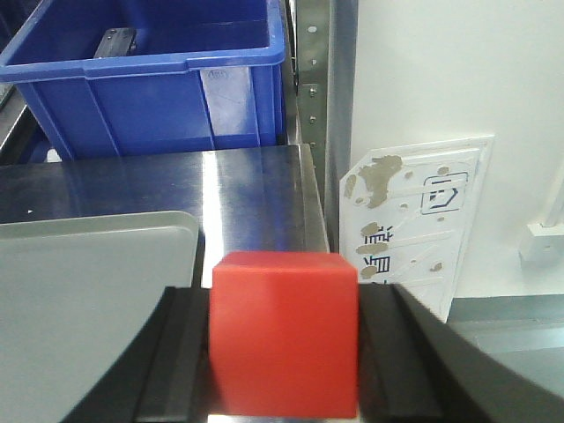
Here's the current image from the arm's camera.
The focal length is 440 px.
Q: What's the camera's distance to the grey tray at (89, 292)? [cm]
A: The depth is 42.7 cm.
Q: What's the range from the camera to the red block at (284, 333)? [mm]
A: Depth: 95 mm.
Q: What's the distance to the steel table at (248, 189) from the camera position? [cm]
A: About 53.9 cm.
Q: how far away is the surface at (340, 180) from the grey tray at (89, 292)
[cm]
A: Best guess: 58.4 cm.
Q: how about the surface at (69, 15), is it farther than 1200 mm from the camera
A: no
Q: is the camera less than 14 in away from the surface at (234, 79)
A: no
